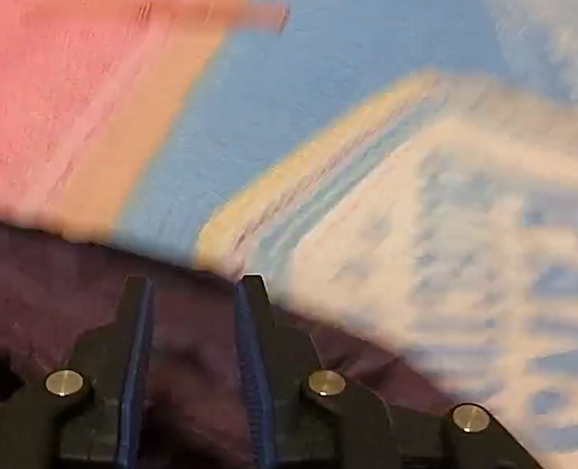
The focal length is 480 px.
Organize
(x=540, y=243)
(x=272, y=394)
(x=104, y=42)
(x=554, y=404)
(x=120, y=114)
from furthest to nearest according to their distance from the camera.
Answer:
(x=104, y=42)
(x=120, y=114)
(x=540, y=243)
(x=554, y=404)
(x=272, y=394)

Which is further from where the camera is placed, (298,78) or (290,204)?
(298,78)

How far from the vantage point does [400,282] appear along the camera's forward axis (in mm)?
239

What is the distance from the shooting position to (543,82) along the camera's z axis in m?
0.348

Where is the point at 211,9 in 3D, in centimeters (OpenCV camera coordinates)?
(-6.6, -20.6, 40.3)

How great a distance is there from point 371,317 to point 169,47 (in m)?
0.269

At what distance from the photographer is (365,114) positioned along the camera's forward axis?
0.313 m

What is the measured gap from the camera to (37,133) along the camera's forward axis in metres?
0.292

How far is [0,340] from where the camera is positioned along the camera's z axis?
14.8 cm

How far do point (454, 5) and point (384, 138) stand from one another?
23.1 cm

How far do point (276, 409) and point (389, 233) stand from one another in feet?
0.620

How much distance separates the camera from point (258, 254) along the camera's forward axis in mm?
249

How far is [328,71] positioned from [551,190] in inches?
7.18

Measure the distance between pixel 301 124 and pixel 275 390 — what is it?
247 mm

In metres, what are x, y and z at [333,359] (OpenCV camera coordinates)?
(0.019, 0.051, 0.192)

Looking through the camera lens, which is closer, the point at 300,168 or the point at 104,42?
the point at 300,168

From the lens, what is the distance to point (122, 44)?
0.362 meters

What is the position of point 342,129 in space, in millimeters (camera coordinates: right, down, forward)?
(36, -66, 304)

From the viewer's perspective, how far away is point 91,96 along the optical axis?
0.319 m

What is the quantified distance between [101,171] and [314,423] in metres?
0.244

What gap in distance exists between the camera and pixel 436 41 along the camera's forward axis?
0.375 m

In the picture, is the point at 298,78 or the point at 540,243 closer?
the point at 540,243

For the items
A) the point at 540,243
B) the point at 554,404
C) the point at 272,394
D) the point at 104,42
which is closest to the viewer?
the point at 272,394
